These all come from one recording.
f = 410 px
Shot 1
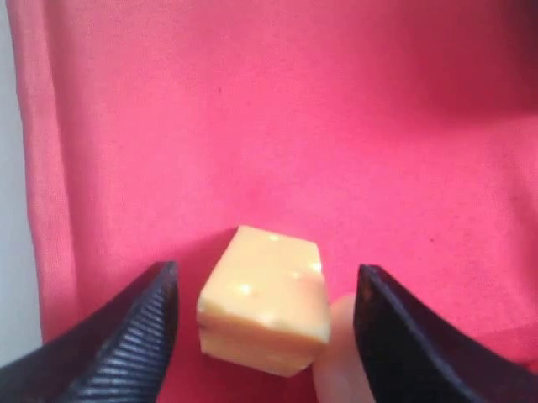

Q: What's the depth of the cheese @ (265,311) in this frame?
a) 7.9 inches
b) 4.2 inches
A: b)
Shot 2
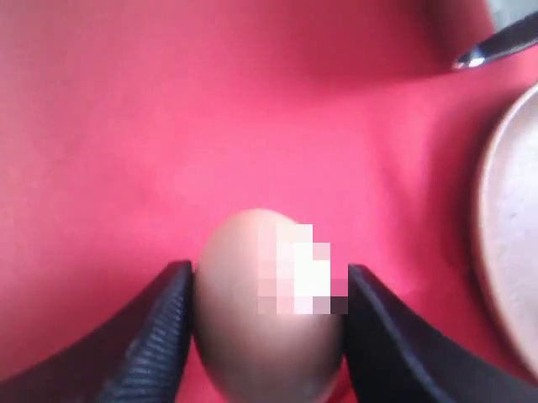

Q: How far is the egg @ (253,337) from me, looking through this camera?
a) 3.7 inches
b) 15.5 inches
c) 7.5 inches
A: a)
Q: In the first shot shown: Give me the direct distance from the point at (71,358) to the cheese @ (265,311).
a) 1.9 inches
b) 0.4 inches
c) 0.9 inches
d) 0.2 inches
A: a)
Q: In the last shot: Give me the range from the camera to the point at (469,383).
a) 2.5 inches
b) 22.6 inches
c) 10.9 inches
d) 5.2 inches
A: a)
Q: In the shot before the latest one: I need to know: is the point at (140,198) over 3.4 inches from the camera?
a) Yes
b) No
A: a)
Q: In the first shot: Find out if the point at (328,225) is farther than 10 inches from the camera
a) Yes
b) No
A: b)
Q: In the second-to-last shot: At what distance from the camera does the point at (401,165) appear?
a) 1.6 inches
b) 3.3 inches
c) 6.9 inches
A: c)
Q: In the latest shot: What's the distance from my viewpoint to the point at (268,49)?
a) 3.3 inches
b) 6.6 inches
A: b)
